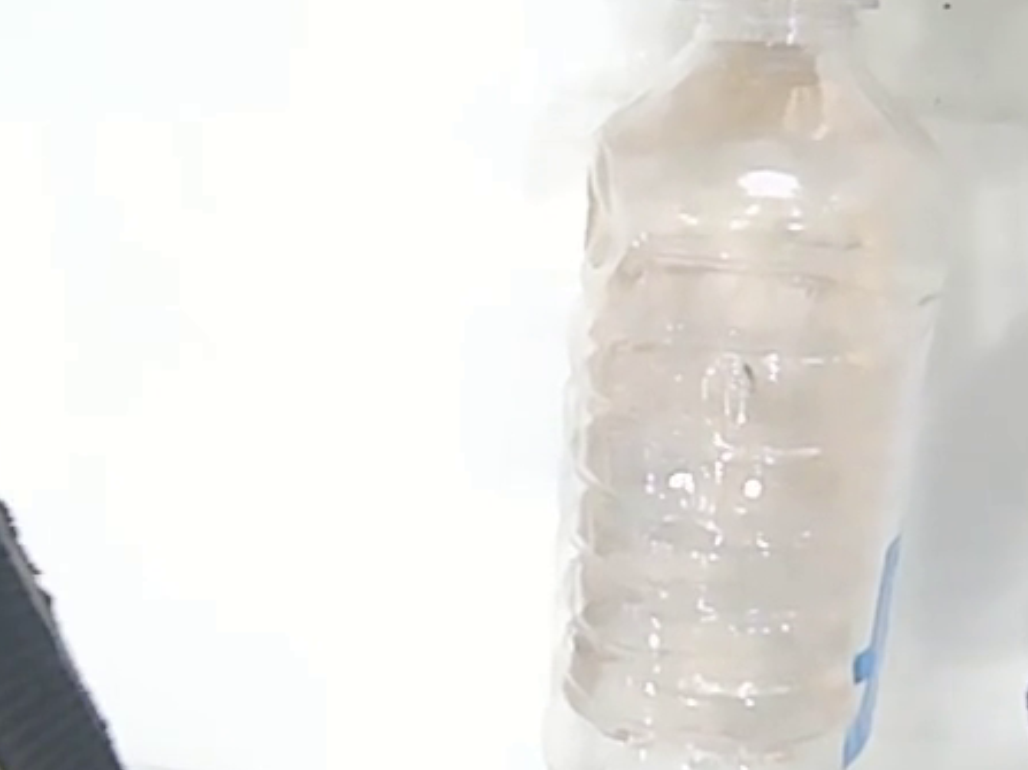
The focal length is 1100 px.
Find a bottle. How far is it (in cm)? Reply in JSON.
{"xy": [762, 212], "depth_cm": 16.9}
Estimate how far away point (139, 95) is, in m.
0.224
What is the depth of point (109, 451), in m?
0.263
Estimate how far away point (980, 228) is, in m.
0.214
